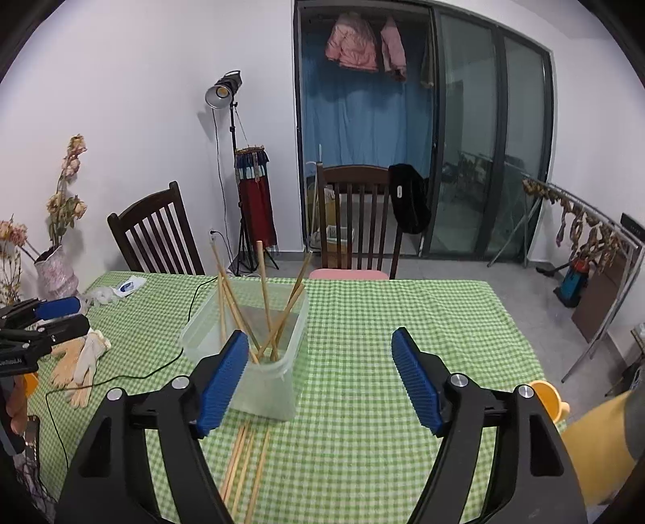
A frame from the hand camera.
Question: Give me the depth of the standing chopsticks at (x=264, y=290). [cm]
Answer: 36.4 cm

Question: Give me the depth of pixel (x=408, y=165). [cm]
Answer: 91.6 cm

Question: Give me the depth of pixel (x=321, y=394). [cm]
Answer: 38.3 cm

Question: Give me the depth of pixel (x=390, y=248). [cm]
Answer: 235.3 cm

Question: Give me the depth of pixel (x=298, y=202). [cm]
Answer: 192.1 cm

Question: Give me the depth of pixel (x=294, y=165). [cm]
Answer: 174.8 cm

